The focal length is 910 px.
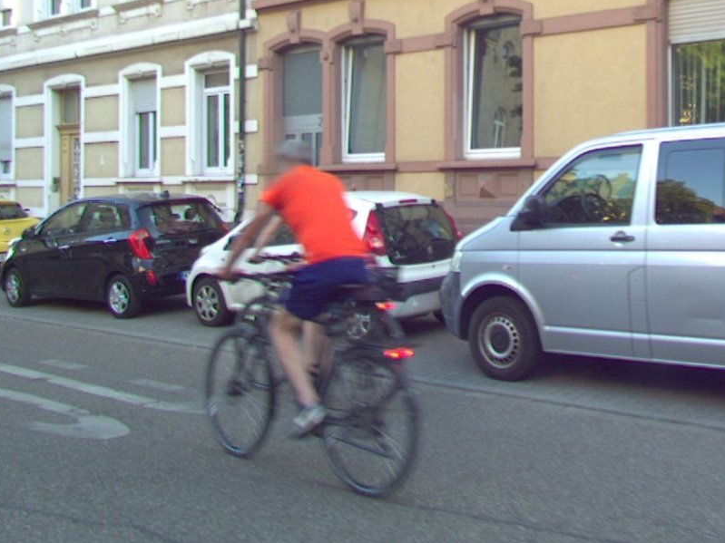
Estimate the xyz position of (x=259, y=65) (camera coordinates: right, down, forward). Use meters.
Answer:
(-1.82, -3.57, 16.21)

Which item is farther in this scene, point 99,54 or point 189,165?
point 99,54

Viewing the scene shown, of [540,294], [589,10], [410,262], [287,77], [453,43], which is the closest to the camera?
[410,262]

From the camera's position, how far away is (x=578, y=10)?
1161 cm

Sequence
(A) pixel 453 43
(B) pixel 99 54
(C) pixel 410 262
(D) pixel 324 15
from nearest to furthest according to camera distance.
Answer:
1. (C) pixel 410 262
2. (A) pixel 453 43
3. (D) pixel 324 15
4. (B) pixel 99 54

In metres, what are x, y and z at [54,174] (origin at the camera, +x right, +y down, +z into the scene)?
(-6.98, -2.24, 21.90)

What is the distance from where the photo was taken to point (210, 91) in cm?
1770

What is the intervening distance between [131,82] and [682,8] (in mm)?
12382

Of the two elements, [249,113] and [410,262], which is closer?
[410,262]

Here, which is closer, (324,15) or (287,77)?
(324,15)

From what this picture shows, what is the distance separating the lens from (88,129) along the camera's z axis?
20.5 m

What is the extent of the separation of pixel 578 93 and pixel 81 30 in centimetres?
1282

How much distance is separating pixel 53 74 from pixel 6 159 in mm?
3169

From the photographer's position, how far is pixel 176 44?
17952 mm

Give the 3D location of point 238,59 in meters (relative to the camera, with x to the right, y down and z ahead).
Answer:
(-2.24, -3.77, 16.69)

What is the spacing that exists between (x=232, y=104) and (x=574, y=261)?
11.4 meters

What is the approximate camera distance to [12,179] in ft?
75.1

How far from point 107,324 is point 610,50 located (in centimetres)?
702

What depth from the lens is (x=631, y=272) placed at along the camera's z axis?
6.24m

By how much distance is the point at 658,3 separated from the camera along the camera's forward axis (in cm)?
1073

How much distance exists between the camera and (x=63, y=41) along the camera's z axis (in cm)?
2107

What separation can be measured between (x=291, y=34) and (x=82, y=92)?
273 inches

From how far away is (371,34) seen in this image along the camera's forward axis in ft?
47.5
